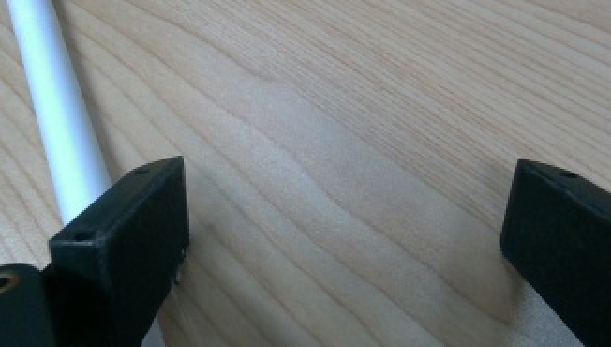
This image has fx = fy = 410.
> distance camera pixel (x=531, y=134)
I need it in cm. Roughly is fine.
12 cm.
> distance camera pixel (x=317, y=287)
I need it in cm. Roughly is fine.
10 cm.
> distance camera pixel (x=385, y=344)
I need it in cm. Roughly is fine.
9 cm.
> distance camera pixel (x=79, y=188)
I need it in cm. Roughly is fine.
10 cm.
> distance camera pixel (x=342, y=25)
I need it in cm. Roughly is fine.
13 cm.
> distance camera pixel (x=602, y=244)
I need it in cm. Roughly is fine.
7 cm.
